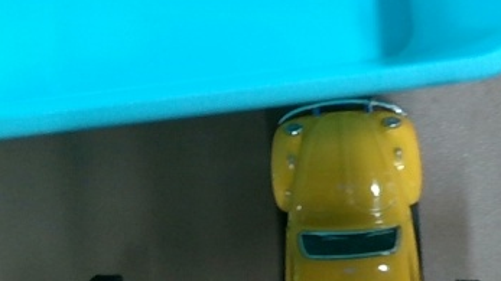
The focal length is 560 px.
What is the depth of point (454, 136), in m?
0.181
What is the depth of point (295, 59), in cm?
18.3
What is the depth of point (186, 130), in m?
0.184
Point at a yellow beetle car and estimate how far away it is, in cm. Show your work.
Location: (347, 175)
Edge pixels: (284, 265), (418, 257)
Apparent size = √((418 - 284)² + (265 - 257)²) = 134 px
Actual size ≈ 3.7 cm
Depth = focal length × actual size / apparent size = 560 × 3.7 / 134 = 15.5 cm
